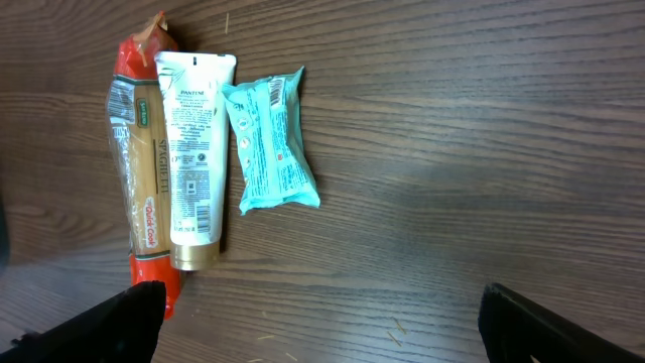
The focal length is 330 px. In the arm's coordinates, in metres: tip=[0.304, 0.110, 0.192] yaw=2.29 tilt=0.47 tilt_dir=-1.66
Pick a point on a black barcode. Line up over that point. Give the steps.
Black barcode: at (203, 211)
Where the gripper would land: (398, 199)
Gap right in the picture ≈ -0.182 m
Gap up in the picture ≈ -0.017 m
Picture right, in the arm's axes = (cos(yaw), sin(yaw)) = (cos(2.29), sin(2.29)) = (-0.659, 0.752)
Picture up, in the arm's axes = (-sin(yaw), cos(yaw)) = (-0.752, -0.659)
Move = gap right × picture right + gap up × picture up = -0.182 × (-0.659, 0.752) + (-0.017) × (-0.752, -0.659) = (0.133, -0.126) m
New position = tip + move = (0.304, 0.110) + (0.133, -0.126) = (0.437, -0.016) m
Distance to move = √(0.133² + (-0.126)²) = 0.183 m
Lined up before the move (within 0.02 m)? 0.183 ≥ 0.02, so no
